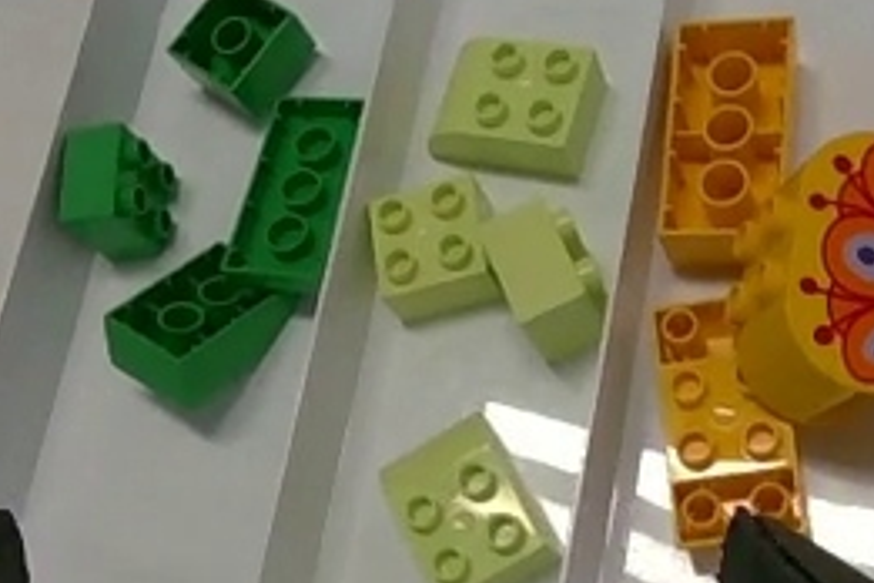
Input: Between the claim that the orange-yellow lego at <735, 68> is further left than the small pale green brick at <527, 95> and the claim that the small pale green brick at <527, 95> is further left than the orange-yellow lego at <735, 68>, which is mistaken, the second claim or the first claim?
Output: The first claim
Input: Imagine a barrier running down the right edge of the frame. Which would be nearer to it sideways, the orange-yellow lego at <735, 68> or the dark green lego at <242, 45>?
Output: The orange-yellow lego
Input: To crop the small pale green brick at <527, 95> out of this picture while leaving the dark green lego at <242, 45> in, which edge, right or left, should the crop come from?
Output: Right
